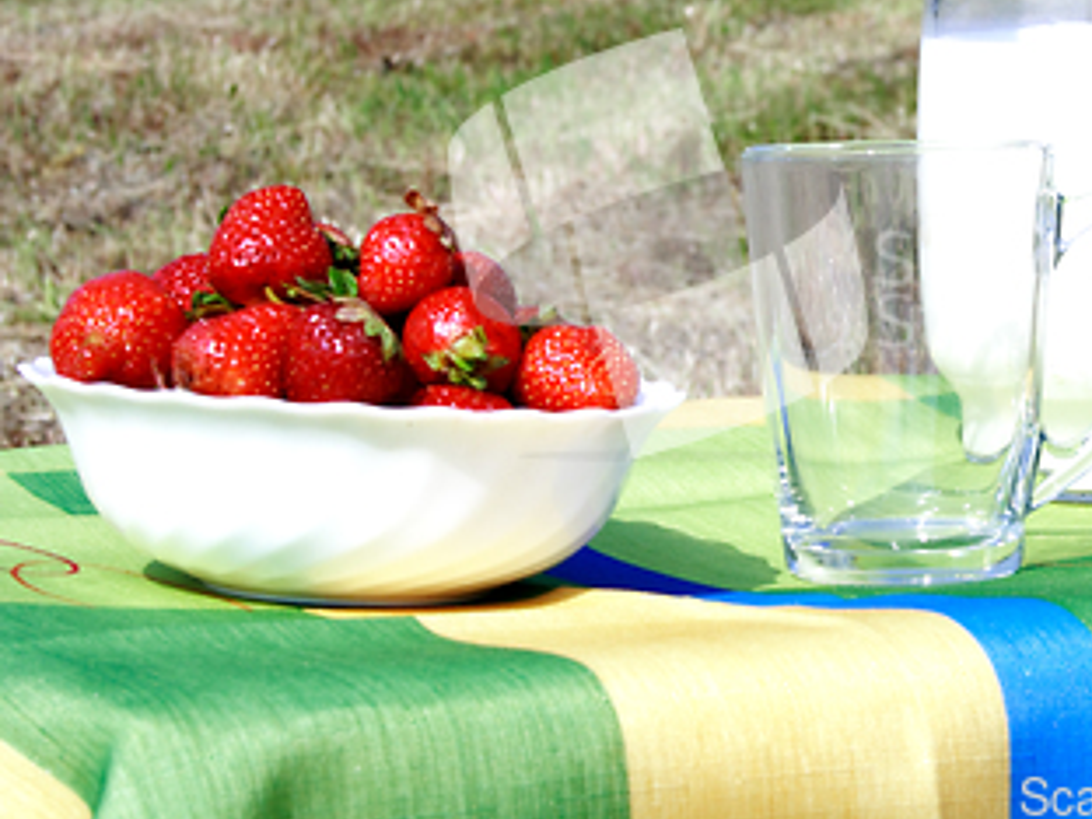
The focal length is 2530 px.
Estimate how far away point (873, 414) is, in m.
0.723
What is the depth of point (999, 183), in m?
0.724
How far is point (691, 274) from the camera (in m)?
0.777
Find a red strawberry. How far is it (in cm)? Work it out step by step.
Location: (117, 330)
Opposite edges: (50, 348), (183, 316)
Span in pixels = √((183 − 50)² + (348 − 316)²) = 137 px
True span ≈ 3.8 cm
Distance = focal length × true span / span in pixels = 2530 × 3.8 / 137 = 70.2 cm
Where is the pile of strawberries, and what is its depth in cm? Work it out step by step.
Location: (337, 320)
Opposite edges: (71, 299), (624, 348)
Span in pixels = √((624 − 71)² + (348 − 299)²) = 555 px
True span ≈ 15.6 cm
Distance = focal length × true span / span in pixels = 2530 × 15.6 / 555 = 71.1 cm
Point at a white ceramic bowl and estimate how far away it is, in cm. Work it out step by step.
Location: (348, 484)
Opposite edges: (82, 477), (614, 498)
Span in pixels = √((614 − 82)² + (498 − 477)²) = 532 px
True span ≈ 14.3 cm
Distance = focal length × true span / span in pixels = 2530 × 14.3 / 532 = 68.0 cm
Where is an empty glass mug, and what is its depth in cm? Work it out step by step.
Location: (925, 348)
Opposite edges: (904, 582), (943, 145)
Span in pixels = √((943 − 904)² + (582 − 145)²) = 439 px
True span ≈ 12.7 cm
Distance = focal length × true span / span in pixels = 2530 × 12.7 / 439 = 73.2 cm
